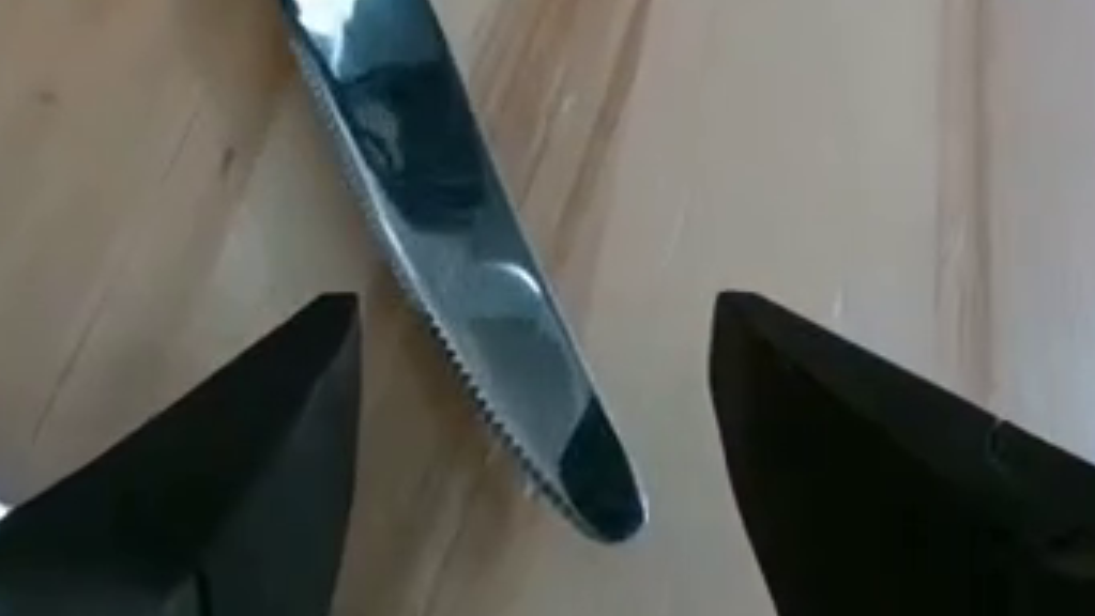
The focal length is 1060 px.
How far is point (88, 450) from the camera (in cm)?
10.3
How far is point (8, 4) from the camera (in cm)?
12.0
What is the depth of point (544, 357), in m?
0.113
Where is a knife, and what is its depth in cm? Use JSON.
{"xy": [380, 68], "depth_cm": 12.1}
